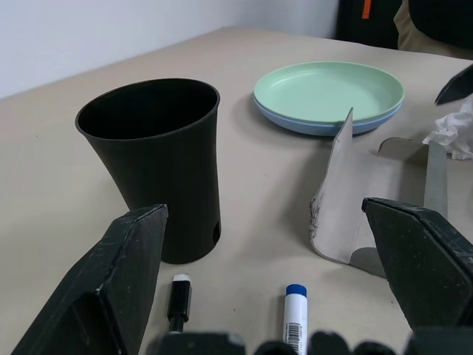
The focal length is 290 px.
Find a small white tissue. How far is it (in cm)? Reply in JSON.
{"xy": [452, 132], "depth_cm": 27.6}
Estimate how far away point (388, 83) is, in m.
0.386
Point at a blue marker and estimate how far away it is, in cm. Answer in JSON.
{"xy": [296, 292], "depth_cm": 17.4}
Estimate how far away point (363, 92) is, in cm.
39.9
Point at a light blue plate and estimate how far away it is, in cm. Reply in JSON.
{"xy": [329, 129], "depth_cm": 31.4}
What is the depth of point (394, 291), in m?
0.086
